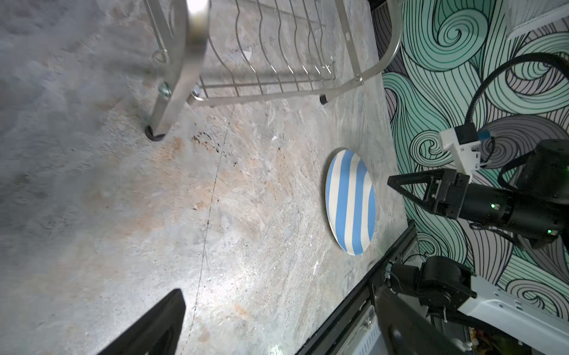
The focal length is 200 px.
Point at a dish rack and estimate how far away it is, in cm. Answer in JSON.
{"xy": [275, 62], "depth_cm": 31.4}
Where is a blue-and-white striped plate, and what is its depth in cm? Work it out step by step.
Location: (350, 194)
Endpoints: (347, 150), (353, 254)
Apparent size = sqrt((353 - 347)^2 + (254 - 150)^2) = 104 px
True size: about 20.4 cm
Distance from the camera = focal length * true size / apparent size = 200 * 20.4 / 104 = 39.2 cm
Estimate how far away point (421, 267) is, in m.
0.436
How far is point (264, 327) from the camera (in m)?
0.247
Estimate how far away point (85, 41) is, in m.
0.163
